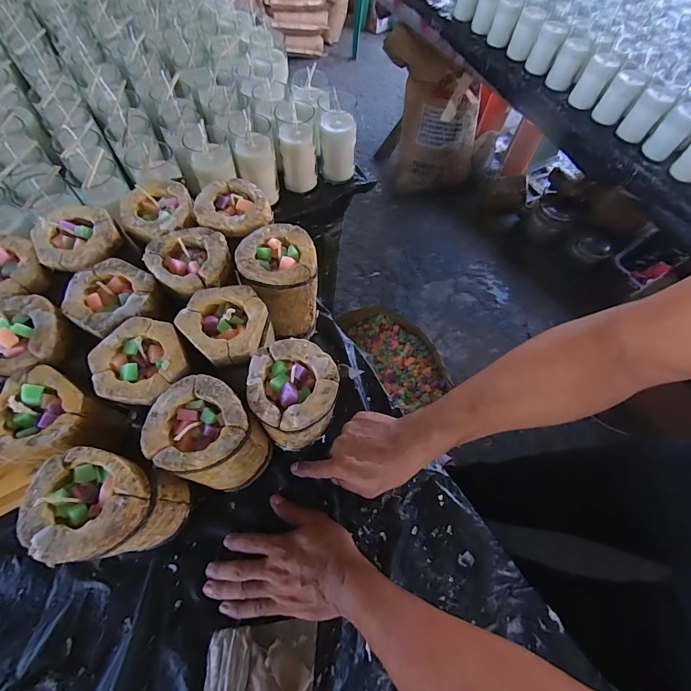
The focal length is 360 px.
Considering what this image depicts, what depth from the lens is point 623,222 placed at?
1.390 metres

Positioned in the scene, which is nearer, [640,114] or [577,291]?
[640,114]

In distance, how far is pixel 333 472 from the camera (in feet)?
1.364

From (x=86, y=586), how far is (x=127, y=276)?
1.138 ft

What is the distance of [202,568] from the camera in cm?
41.2

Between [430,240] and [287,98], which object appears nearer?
[287,98]

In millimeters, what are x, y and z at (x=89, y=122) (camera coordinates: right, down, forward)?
(-391, -341, 551)

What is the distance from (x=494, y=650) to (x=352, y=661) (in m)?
0.186

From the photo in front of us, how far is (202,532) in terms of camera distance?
42.1 cm

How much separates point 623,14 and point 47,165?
1.329m

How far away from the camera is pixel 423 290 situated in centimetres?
147.3

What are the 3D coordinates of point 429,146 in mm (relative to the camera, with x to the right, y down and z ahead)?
(340, -803, 1449)

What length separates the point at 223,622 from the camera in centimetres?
38.5

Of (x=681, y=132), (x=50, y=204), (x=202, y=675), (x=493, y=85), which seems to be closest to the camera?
(x=202, y=675)

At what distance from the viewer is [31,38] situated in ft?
2.106

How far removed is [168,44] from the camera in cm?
66.5

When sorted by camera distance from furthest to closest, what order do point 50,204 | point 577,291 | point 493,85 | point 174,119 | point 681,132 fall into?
1. point 577,291
2. point 493,85
3. point 681,132
4. point 174,119
5. point 50,204

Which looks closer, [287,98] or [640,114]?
[287,98]

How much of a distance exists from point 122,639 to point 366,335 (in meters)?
0.883

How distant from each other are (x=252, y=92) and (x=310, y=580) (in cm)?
72.9

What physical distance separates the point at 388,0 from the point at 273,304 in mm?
1342

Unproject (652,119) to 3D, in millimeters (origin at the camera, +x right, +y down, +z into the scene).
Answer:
(679, -500, 796)

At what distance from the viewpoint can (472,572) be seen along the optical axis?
1.349 ft
